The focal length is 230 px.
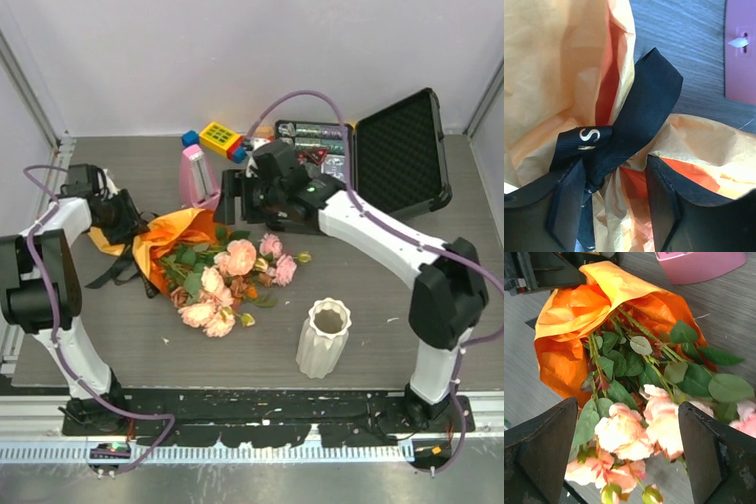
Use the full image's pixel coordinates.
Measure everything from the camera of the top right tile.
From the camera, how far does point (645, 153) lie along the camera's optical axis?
136 millimetres

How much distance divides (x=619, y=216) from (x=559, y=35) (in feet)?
0.354

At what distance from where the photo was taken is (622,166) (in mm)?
134

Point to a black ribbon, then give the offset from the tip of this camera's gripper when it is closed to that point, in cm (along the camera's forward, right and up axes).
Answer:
(627,126), offset (-2.9, 0.9, 1.9)

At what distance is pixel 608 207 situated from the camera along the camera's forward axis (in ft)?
0.421

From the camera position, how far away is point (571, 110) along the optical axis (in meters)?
0.139

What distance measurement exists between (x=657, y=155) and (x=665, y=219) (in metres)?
0.058

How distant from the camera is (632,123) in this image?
0.120 m

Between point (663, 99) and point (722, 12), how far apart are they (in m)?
0.110

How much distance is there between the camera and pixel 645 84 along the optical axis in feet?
0.399

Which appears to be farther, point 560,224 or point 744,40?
point 744,40

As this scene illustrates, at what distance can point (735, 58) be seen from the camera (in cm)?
19.4

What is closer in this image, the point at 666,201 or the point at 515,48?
the point at 666,201

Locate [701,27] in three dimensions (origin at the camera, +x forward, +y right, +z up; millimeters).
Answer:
(179, 56, 76)

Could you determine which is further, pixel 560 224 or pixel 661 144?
pixel 661 144

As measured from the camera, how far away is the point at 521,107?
130 mm

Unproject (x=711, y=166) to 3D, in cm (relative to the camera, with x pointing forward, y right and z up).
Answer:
(13.4, 4.7, -2.4)

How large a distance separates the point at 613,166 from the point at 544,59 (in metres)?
0.074
